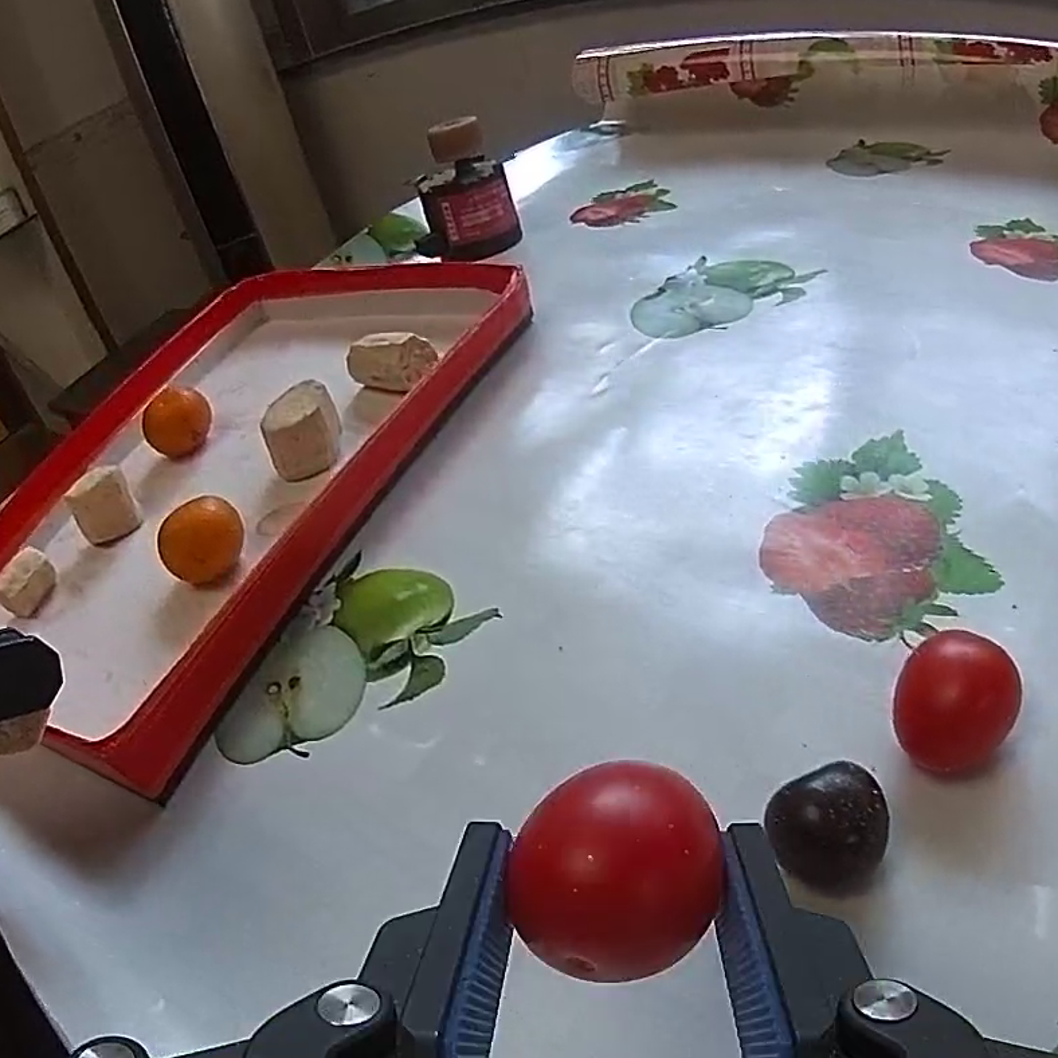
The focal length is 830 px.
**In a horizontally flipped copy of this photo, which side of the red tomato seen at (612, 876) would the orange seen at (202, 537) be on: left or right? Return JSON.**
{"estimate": "right"}

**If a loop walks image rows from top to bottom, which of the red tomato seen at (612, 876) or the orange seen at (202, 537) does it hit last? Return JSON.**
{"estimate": "the red tomato"}

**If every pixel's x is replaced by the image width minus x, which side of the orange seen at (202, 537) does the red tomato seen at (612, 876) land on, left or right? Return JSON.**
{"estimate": "left"}

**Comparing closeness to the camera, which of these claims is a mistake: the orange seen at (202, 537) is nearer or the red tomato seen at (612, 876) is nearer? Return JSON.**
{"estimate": "the orange is nearer"}

